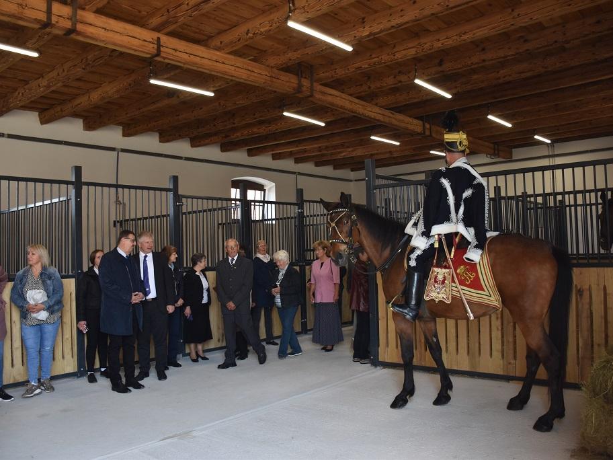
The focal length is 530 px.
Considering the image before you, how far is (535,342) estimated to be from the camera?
3.35 metres

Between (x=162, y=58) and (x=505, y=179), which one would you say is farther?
(x=162, y=58)

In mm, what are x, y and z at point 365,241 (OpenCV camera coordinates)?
(456, 91, 4140)

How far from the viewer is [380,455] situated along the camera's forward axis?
9.54 feet

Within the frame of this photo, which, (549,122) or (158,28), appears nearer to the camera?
(158,28)

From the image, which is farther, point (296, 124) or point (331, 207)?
point (296, 124)

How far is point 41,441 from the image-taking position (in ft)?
10.9

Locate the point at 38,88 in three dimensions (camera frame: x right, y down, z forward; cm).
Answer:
(-366, -194, 735)

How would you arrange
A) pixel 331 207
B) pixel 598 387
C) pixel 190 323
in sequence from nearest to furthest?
pixel 598 387
pixel 331 207
pixel 190 323

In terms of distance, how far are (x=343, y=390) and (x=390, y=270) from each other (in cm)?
110

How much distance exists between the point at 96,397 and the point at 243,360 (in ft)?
5.64

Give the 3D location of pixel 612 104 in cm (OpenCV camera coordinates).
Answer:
(493, -202, 856)

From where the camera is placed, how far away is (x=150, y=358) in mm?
5430

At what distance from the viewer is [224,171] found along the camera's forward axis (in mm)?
11526

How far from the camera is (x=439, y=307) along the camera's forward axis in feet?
12.2

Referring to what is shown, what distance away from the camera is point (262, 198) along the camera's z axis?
12456mm

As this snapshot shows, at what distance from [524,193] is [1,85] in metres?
7.13

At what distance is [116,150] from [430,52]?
6004 mm

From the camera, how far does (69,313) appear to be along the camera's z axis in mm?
5086

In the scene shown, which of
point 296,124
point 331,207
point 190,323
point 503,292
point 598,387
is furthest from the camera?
point 296,124

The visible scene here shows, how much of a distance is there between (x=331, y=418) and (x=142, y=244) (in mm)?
2322

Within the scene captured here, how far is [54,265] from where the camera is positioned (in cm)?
553

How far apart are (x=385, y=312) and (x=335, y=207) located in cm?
138
